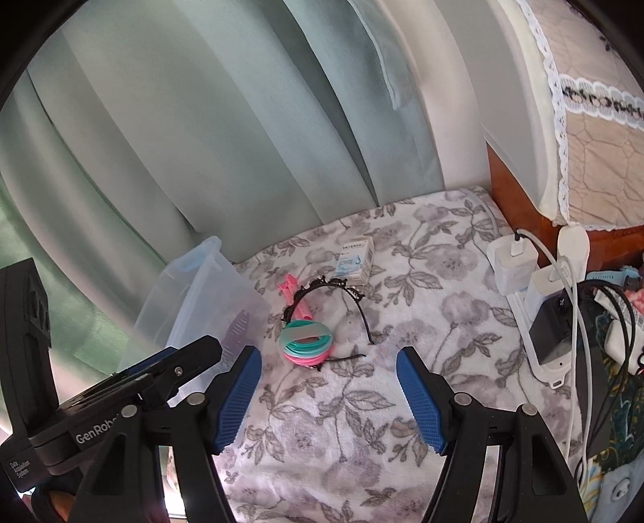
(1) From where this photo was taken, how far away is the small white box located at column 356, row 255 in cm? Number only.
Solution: 36.8
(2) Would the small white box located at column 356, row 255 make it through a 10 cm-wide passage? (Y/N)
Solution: Y
